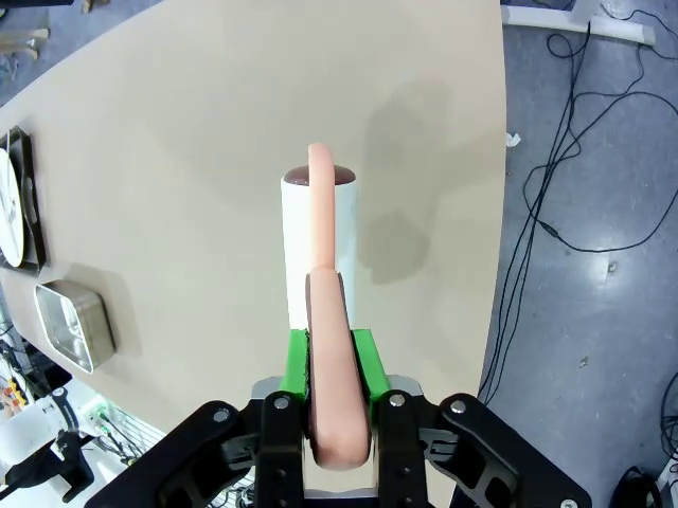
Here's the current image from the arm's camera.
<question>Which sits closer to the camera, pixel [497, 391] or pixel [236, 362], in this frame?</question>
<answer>pixel [236, 362]</answer>
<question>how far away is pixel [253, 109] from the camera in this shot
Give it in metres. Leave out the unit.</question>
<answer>0.308</answer>
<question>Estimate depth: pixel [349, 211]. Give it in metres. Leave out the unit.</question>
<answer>0.205</answer>
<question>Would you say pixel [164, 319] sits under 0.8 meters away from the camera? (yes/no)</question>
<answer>Yes.</answer>
